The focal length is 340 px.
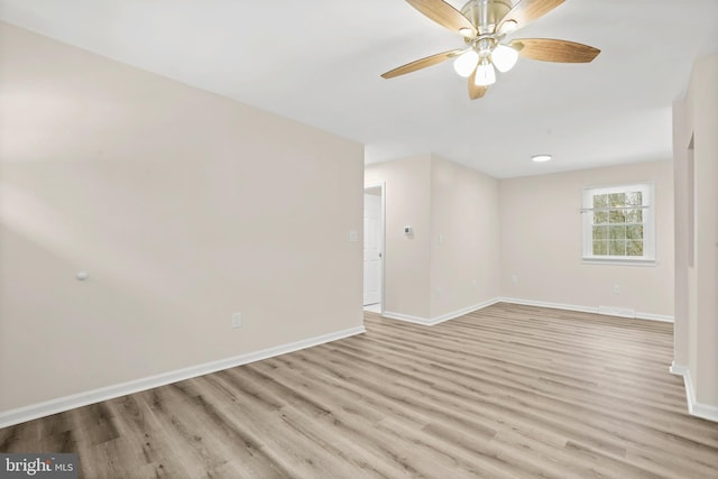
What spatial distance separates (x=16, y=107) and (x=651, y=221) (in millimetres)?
7151

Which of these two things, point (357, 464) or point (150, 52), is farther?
point (150, 52)

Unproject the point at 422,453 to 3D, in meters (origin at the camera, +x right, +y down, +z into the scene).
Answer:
(0.33, 1.12, 1.78)

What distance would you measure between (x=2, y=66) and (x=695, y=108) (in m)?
4.42

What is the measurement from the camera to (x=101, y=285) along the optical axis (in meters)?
2.34

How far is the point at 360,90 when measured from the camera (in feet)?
9.18

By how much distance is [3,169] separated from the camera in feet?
6.57

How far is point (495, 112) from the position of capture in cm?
323

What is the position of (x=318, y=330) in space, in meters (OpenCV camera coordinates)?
(-0.45, 1.00, 3.73)

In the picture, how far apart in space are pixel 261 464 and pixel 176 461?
17.2 inches

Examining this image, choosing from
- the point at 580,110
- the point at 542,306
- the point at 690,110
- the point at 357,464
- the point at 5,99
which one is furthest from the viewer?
the point at 542,306

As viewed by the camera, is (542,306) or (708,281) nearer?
(708,281)

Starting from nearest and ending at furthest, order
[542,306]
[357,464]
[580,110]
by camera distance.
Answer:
[357,464]
[580,110]
[542,306]

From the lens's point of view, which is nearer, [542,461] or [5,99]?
[542,461]

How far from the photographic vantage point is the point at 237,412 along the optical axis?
220 cm

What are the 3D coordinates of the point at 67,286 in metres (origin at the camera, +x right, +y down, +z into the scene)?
(-1.90, 0.31, 2.21)

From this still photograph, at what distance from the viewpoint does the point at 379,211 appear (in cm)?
639

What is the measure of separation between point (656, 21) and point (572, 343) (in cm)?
308

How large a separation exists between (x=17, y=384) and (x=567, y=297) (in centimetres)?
673

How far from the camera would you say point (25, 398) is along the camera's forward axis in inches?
81.1

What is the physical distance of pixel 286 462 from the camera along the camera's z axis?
1.71 metres

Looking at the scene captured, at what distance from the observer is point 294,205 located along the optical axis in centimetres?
351

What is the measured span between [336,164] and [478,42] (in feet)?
7.58
